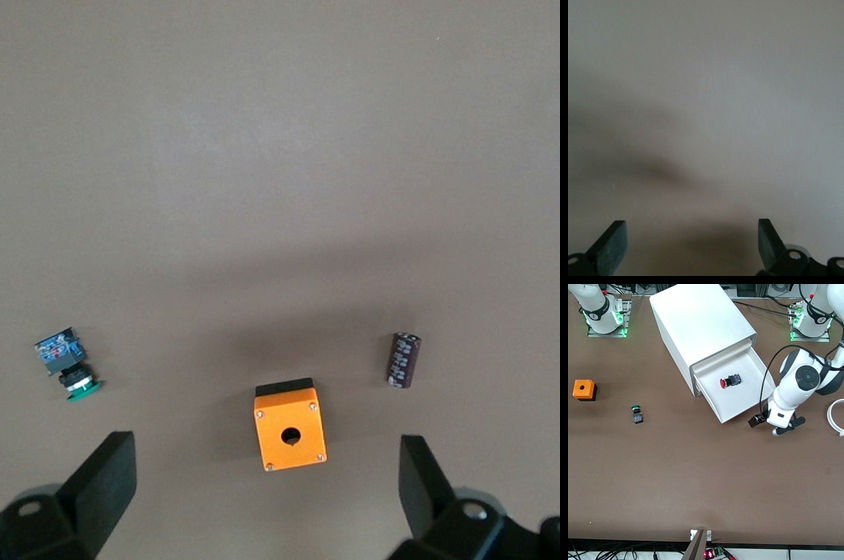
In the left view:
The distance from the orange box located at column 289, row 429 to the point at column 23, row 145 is 429 millimeters.
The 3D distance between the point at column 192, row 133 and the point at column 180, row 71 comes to 64 millimeters.
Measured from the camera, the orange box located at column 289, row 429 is 520 millimeters away.
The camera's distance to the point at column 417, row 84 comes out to 492 millimeters.
